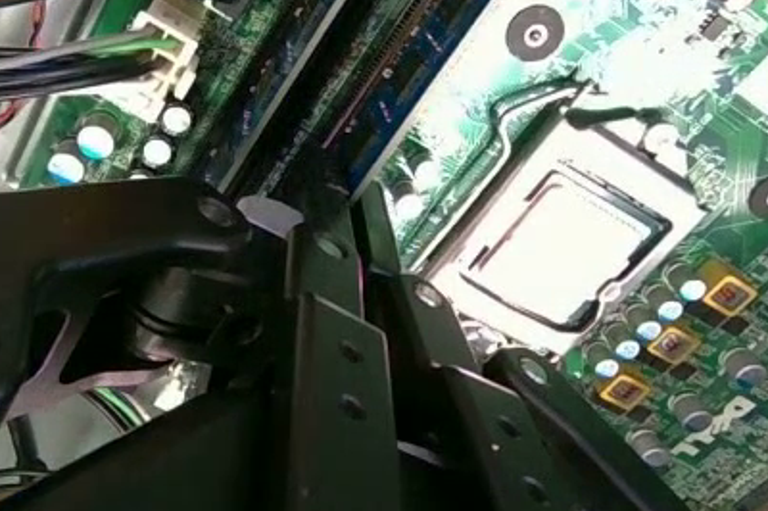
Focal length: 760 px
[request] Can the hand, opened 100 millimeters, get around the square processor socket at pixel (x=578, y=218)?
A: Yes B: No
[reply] A
